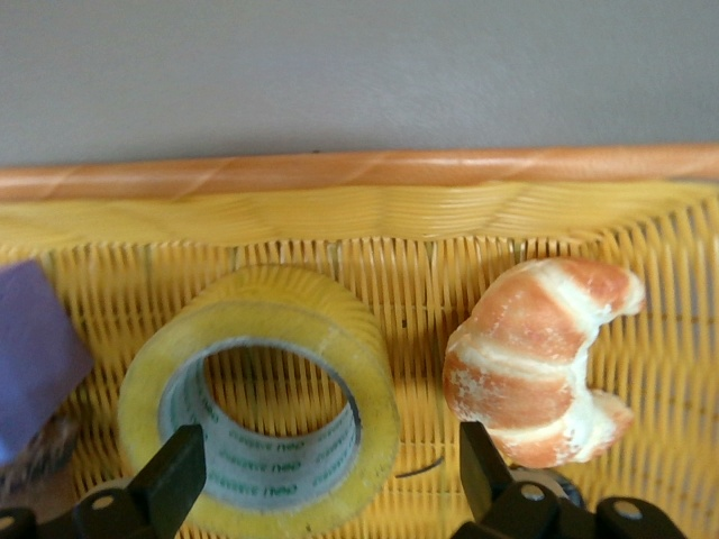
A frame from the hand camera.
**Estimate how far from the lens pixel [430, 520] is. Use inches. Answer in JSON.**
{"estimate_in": 9.4}

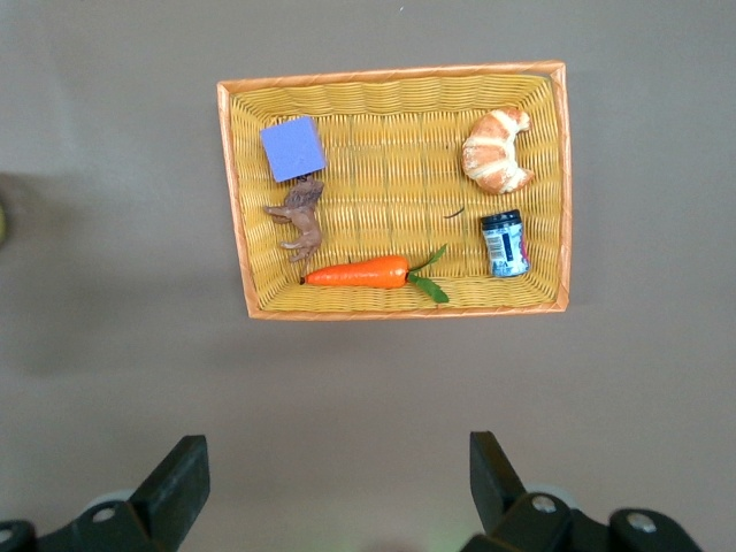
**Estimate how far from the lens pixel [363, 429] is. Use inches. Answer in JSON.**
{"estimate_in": 24.6}

